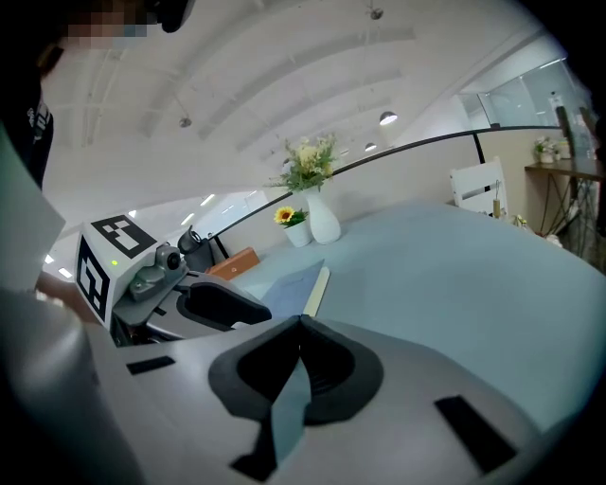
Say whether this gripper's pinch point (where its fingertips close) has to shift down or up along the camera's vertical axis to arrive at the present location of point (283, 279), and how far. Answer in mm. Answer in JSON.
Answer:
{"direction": "down", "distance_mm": 34}

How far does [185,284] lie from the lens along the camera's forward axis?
4.94 inches

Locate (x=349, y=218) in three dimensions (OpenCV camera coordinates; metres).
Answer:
(0.250, -0.140, 0.714)

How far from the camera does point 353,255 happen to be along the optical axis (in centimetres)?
33.8

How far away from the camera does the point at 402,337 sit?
117 millimetres

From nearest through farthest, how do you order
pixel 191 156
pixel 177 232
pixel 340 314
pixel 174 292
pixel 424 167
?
pixel 174 292 < pixel 340 314 < pixel 424 167 < pixel 191 156 < pixel 177 232

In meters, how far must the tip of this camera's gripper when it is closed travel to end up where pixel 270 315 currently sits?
0.06

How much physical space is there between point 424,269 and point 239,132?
4611 mm

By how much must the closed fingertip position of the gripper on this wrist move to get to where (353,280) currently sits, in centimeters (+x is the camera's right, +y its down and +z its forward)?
(10.1, 1.2, 14.1)

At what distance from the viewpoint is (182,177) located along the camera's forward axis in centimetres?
226.1

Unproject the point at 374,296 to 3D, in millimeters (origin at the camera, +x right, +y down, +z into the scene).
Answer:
(108, 75, 192)

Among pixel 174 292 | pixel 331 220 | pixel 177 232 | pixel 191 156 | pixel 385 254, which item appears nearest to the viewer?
pixel 174 292

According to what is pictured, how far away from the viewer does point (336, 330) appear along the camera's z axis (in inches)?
3.13

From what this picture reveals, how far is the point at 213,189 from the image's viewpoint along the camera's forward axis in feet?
10.07

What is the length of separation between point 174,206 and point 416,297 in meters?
5.66

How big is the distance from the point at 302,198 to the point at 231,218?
16.463 ft

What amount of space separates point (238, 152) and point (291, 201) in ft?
14.60

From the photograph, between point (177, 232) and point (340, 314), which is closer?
point (340, 314)

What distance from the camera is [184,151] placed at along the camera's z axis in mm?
2223

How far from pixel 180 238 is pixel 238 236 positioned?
58.6 centimetres

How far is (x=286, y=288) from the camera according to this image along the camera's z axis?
303mm

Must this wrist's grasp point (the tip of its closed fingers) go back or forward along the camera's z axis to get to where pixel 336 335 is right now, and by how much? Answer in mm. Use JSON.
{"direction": "back", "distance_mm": 34}

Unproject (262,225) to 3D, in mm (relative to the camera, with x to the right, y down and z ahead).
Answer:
(-244, -122, 874)

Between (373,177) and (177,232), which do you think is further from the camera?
(177,232)

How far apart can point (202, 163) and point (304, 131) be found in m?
3.36

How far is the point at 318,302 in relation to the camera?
0.728ft
